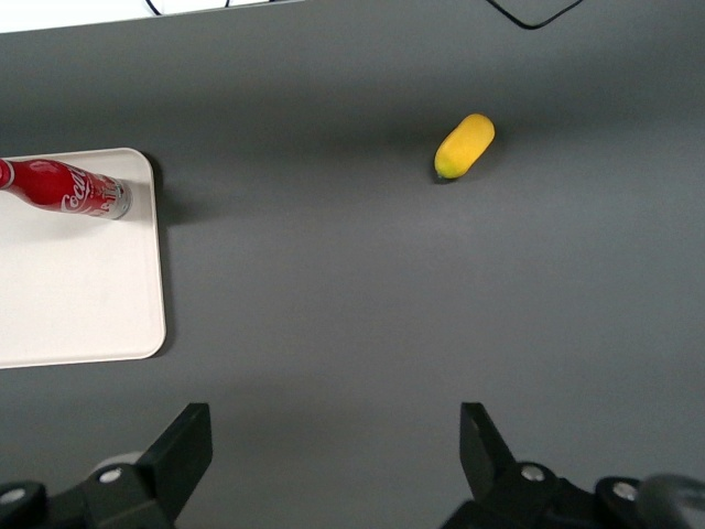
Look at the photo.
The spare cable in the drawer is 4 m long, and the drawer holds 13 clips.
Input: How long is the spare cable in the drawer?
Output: The spare cable in the drawer is 4 m long.
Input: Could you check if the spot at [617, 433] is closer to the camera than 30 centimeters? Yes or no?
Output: no
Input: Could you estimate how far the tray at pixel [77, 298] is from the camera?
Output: 54.5 centimeters
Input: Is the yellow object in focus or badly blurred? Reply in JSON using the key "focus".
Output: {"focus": "in focus"}
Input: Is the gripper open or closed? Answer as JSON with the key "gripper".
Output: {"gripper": "open"}
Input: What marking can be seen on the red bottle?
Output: The red bottle has white, script-style lettering on it.
